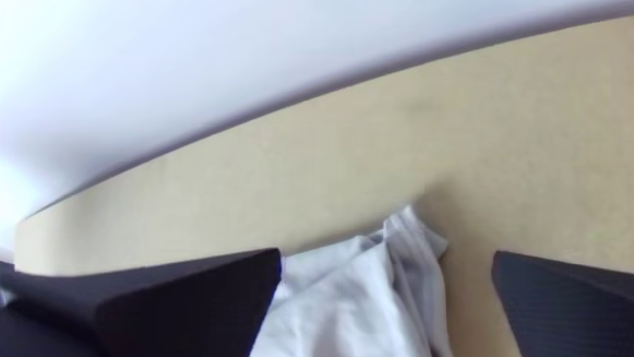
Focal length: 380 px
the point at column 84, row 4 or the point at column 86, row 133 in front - the point at column 84, row 4
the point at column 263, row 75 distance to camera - 0.35 meters
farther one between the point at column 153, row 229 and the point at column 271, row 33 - the point at column 153, row 229
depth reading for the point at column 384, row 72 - 0.35 meters
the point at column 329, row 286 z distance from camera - 0.24 meters
